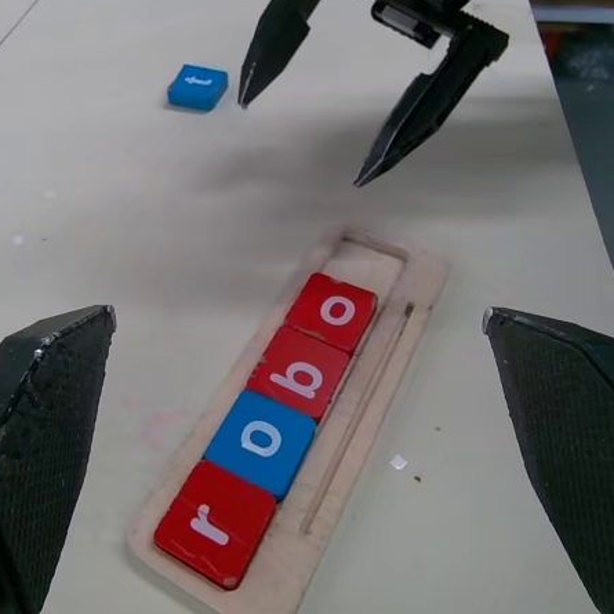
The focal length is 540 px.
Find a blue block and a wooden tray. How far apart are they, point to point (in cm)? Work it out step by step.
Blue block: at (197, 84), depth ≈ 31.8 cm
Wooden tray: at (406, 295), depth ≈ 22.9 cm
Gap across the image ≈ 15.7 cm
Depth gap = 31.8 - 22.9 = 8.9 cm
Straight-line distance = √(gap across the image² + depth gap²) = √(15.7² + 8.9²) = 18.0 cm
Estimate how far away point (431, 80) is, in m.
0.21
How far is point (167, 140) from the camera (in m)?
0.30
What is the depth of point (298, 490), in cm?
18.0
